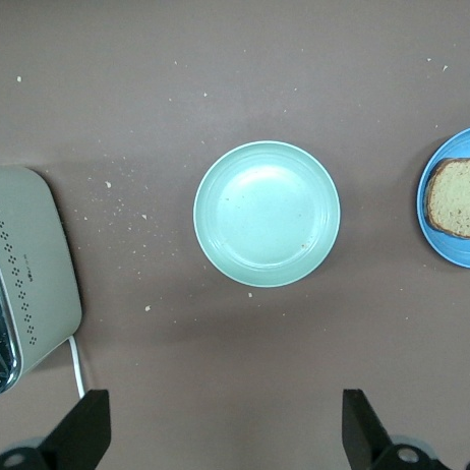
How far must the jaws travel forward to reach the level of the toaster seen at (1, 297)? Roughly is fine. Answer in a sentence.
The gripper's remaining advance to be level with the toaster seen at (1, 297) is 225 millimeters.
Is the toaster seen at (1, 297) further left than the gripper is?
Yes.
